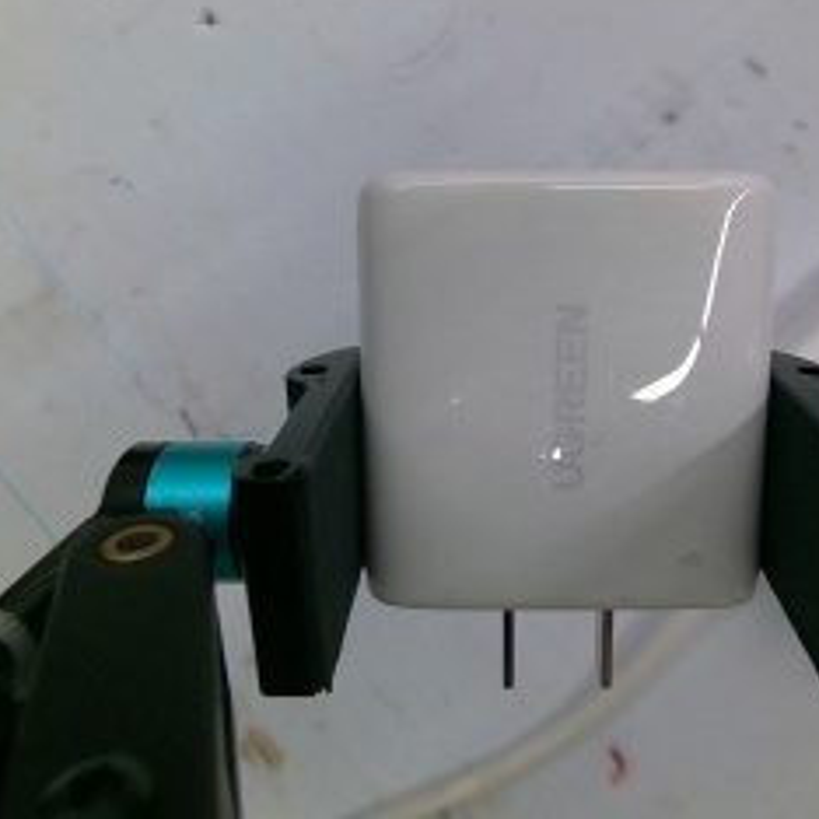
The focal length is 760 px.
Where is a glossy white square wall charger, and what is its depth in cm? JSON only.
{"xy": [565, 288], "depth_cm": 9.1}
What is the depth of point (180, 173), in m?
0.238
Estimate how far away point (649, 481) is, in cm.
9.3
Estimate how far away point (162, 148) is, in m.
0.238
